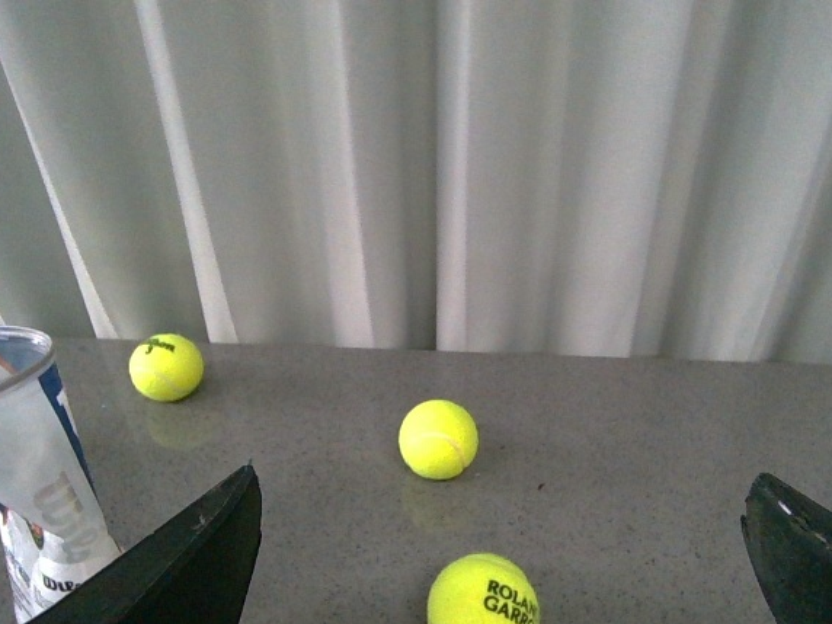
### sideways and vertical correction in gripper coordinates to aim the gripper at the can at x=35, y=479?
left by 189 millimeters, down by 103 millimeters

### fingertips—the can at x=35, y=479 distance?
approximately 244 millimeters

